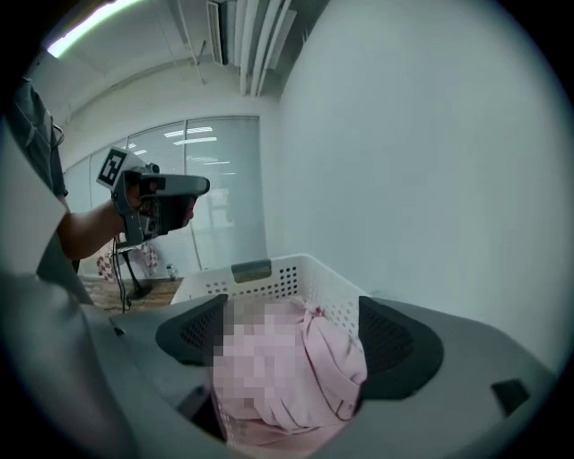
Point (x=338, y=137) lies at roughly 62 cm from the camera.
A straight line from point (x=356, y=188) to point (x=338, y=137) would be 31 cm long.
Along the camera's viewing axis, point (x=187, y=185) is 16 cm out.
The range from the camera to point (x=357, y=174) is 55 cm.
